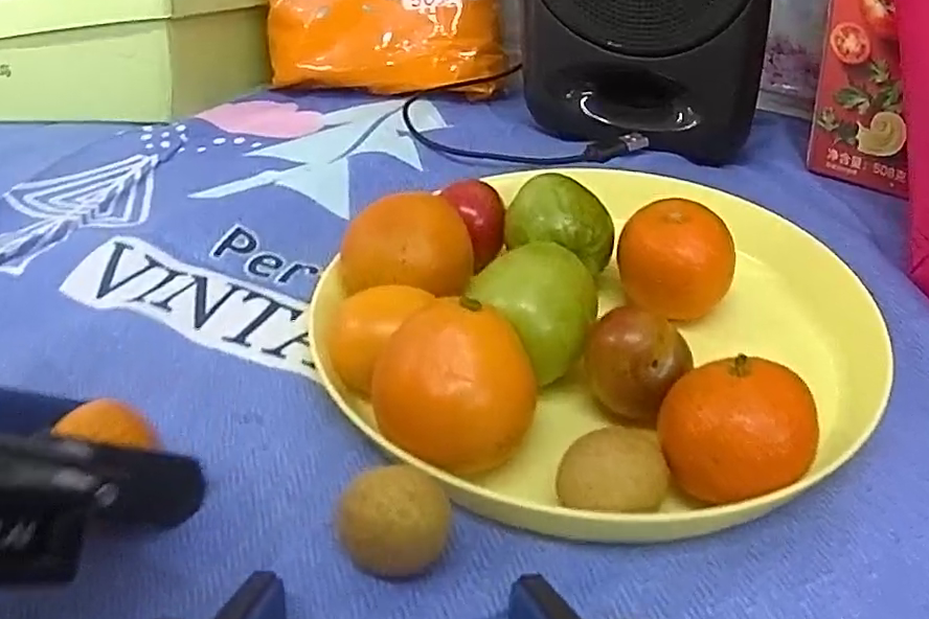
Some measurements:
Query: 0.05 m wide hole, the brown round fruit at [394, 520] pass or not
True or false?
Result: True
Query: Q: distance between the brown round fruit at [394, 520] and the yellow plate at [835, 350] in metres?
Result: 0.161 m
